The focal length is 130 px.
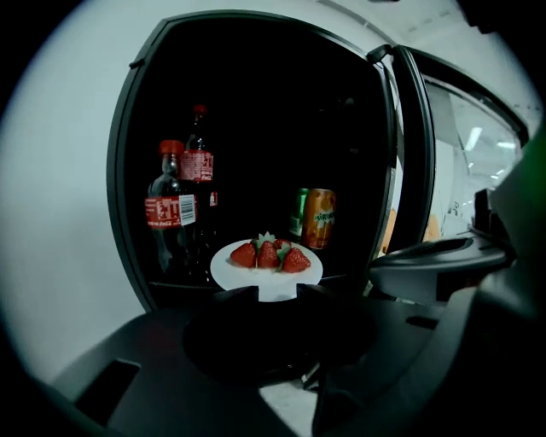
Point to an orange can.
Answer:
(319, 217)

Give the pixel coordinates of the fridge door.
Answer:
(418,171)

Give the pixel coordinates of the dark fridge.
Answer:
(256,103)

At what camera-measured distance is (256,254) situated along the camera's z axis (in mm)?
164
